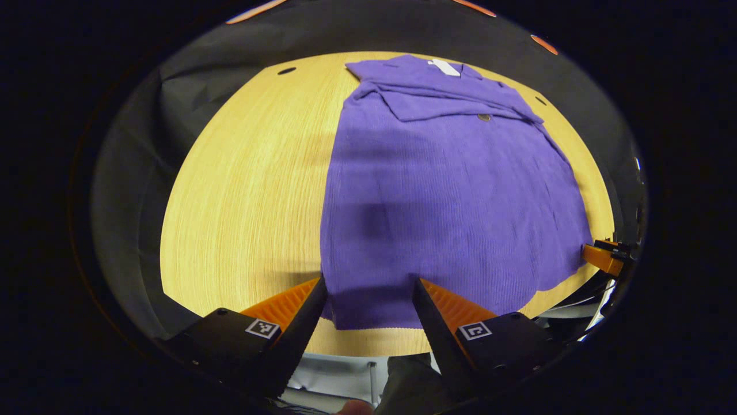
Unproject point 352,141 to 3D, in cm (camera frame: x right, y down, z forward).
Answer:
(-1.9, -9.7, 20.9)

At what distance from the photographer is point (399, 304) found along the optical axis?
147mm

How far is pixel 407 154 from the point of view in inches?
7.91

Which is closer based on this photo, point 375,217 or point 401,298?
point 401,298

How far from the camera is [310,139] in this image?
8.58 inches

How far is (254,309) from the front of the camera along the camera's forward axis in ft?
0.275

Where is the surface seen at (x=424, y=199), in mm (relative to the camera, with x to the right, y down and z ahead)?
(57, -14, 183)

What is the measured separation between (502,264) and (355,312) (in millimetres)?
162

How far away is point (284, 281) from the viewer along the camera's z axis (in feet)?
0.529

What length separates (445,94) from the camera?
23.5cm

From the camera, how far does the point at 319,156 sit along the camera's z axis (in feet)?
0.681

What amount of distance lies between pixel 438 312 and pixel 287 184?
0.663 feet

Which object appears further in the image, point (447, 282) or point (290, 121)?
point (290, 121)

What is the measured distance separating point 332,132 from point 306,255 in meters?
0.178

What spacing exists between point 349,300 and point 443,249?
10.3 cm

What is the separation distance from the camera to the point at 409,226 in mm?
174

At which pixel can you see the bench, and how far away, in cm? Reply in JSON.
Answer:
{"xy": [241, 191], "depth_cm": 19.6}

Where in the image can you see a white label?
(444, 66)

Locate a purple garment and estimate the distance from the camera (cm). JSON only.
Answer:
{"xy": [443, 196], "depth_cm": 18.3}

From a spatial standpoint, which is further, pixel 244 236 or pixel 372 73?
pixel 372 73
